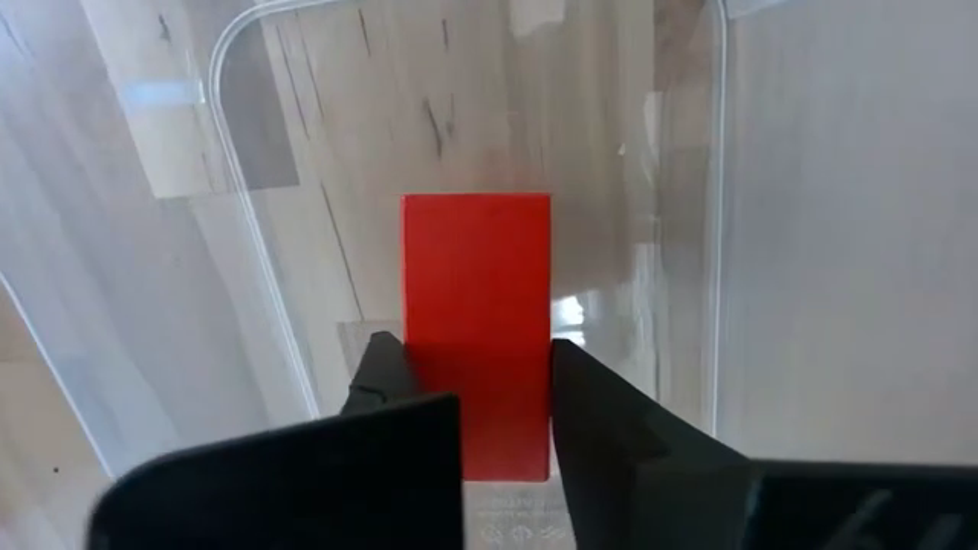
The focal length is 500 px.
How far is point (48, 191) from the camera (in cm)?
13.6
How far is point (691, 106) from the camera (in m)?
0.111
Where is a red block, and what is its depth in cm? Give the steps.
Location: (477, 236)
Edge pixels: (476, 194), (476, 480)
Apparent size = 480 - 194 = 286 px
True size ≈ 5.6 cm
Depth = focal length · true size / apparent size = 500 · 5.6 / 286 = 9.8 cm
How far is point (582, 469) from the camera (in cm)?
8.1
